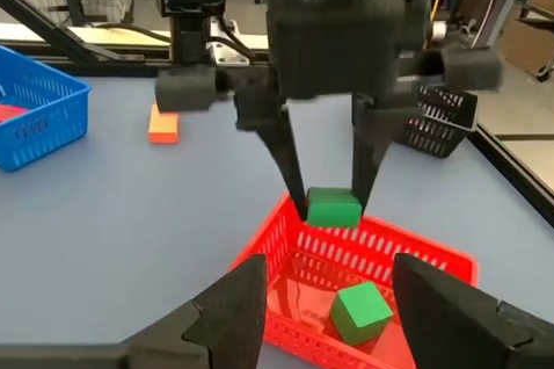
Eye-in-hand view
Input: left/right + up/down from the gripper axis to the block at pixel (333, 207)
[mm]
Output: The gripper should go 14 mm right and 28 mm down.
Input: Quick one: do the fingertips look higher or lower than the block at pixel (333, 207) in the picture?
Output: In the picture, the fingertips appear lower than the block at pixel (333, 207).
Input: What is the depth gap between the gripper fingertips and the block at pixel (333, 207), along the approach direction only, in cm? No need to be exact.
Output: The block at pixel (333, 207) is 12 cm ahead.
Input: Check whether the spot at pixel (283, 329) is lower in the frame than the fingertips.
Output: Yes.
